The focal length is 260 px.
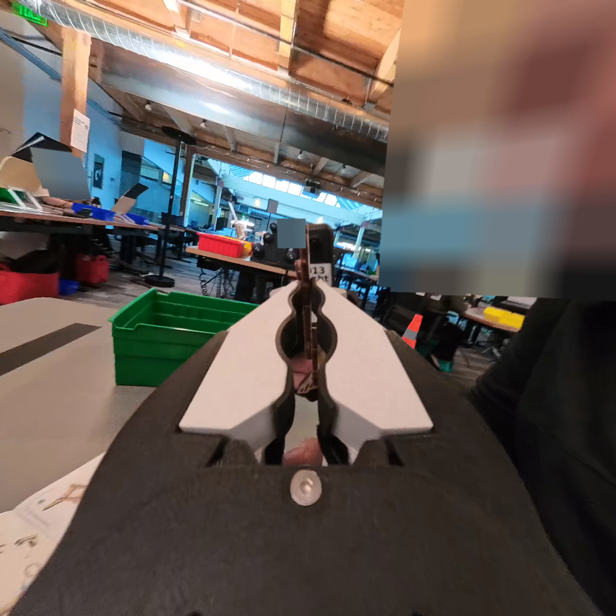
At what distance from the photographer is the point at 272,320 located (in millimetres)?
100

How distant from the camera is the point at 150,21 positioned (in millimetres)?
3158

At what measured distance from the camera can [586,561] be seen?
0.678ft

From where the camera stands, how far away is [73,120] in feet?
10.628

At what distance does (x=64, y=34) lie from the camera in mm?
3057

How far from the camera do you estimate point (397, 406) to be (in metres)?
0.068

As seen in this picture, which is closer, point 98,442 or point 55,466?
point 55,466

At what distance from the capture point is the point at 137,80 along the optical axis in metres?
3.479

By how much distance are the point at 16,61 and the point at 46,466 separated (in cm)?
755.5

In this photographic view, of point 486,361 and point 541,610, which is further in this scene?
point 486,361

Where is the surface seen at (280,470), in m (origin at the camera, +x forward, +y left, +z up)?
(0.052, 0.005, -0.032)

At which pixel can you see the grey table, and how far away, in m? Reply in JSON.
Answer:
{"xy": [50, 416], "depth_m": 0.294}

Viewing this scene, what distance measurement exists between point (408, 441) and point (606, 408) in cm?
28.3

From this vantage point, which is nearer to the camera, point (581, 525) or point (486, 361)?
point (581, 525)

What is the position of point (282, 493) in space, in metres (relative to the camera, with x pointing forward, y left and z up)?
(0.049, 0.005, -0.035)

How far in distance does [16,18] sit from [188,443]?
25.795 feet

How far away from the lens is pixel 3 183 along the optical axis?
177.1 centimetres

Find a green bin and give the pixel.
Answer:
(173, 328)

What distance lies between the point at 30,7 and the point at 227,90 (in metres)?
1.993
